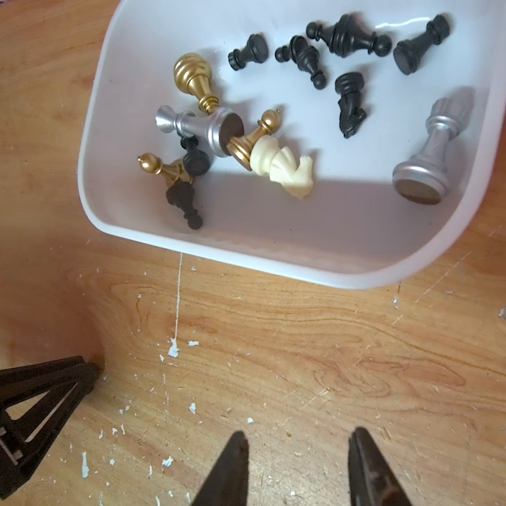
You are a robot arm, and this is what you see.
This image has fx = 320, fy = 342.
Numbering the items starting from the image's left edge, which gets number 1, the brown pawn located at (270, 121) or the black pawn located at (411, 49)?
the brown pawn

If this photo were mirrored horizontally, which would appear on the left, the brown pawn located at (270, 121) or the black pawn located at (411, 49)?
the black pawn

